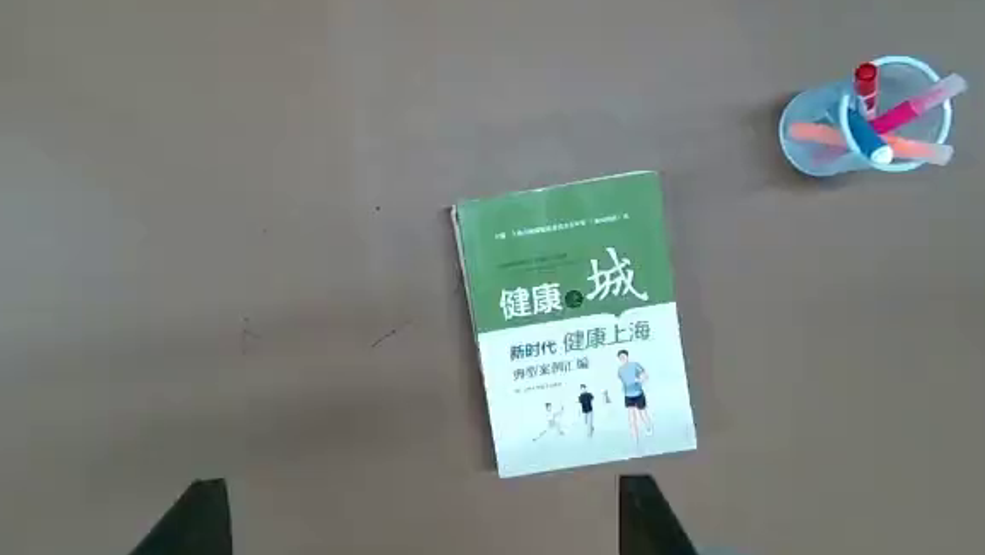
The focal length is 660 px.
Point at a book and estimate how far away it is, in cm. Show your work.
Pixel: (564, 263)
Endpoints: (554, 186), (595, 463)
Apparent span = √((595 - 554)² + (463 - 186)²) = 280 px
Actual span ≈ 24.0 cm
Depth = focal length × actual span / apparent span = 660 × 24.0 / 280 = 56.6 cm
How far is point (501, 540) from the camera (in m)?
0.60
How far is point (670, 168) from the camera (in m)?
0.60
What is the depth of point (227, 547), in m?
0.14
